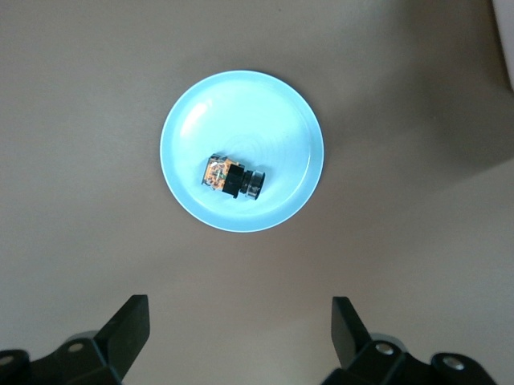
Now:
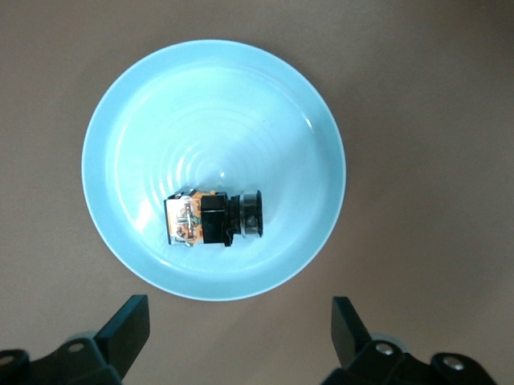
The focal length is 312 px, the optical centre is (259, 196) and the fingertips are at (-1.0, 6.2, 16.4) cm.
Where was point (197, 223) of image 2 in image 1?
[222, 178]
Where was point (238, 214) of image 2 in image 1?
[248, 182]
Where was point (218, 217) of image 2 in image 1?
[236, 179]
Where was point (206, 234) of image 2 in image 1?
[225, 186]
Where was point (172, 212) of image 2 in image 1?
[210, 166]
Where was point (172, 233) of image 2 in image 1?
[205, 178]
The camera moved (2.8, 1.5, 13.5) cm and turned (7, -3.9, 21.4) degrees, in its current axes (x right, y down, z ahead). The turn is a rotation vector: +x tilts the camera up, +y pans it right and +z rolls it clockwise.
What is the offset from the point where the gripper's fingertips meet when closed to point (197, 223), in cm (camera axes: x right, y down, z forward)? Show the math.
Match in image 1: (222, 178)
Lens distortion: small
Corrected for the turn = (222, 178) rotated by (-7, 3.9, -21.4) degrees = (246, 226)
Disparity in x = 246 - 197 = 49 px
Pixels from centre = 246 - 259 = -13 px
Depth = (focal length * move right - pixels from centre * move ahead) / disparity = (312 * 2.8 - (-13) * 13.5) / 49 = (873.6 - (-175.5)) / 49 = 1049.1 / 49 = 21.4 cm
Right of the camera = (x - centre x) * depth / focal length = (197 - 259) * 21.4 / 312 = -4.3 cm
Down from the camera = (y - centre y) * depth / focal length = (223 - 196) * 21.4 / 312 = 1.9 cm
Offset = (right, down, depth) - fingertips = (-4.3, 1.9, 21.4) - (-1.0, 6.2, 16.4) = (-3.3, -4.3, 5.0) cm
If I closed now, would that point be between the fingertips? no
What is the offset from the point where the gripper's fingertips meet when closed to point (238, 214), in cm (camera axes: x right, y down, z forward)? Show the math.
Match in image 1: (248, 182)
Lens distortion: small
Corrected for the turn = (248, 182) rotated by (-7, 3.9, -21.4) degrees = (271, 220)
Disparity in x = 271 - 238 = 33 px
Pixels from centre = 271 - 259 = 12 px
Depth = (focal length * move right - pixels from centre * move ahead) / disparity = (312 * 2.8 - 12 * 13.5) / 33 = (873.6 - 162) / 33 = 711.6 / 33 = 21.6 cm
Right of the camera = (x - centre x) * depth / focal length = (238 - 259) * 21.6 / 312 = -1.5 cm
Down from the camera = (y - centre y) * depth / focal length = (214 - 196) * 21.6 / 312 = 1.2 cm
Offset = (right, down, depth) - fingertips = (-1.5, 1.2, 21.6) - (-1.0, 6.2, 16.4) = (-0.5, -5.0, 5.2) cm
If I closed now, would that point be between the fingertips? no
